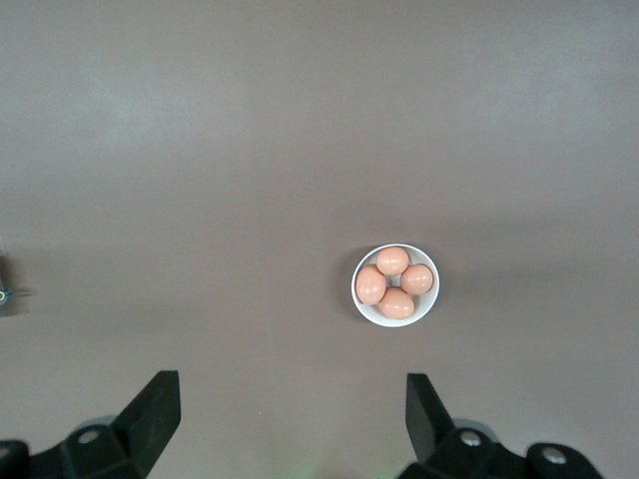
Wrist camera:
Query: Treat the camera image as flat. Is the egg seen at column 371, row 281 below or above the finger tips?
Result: Above
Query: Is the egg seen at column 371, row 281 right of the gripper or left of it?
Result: Right
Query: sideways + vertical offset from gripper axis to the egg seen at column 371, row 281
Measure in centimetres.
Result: Right 8.1 cm; down 3.6 cm
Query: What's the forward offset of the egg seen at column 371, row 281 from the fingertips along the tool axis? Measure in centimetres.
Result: 35.1 cm
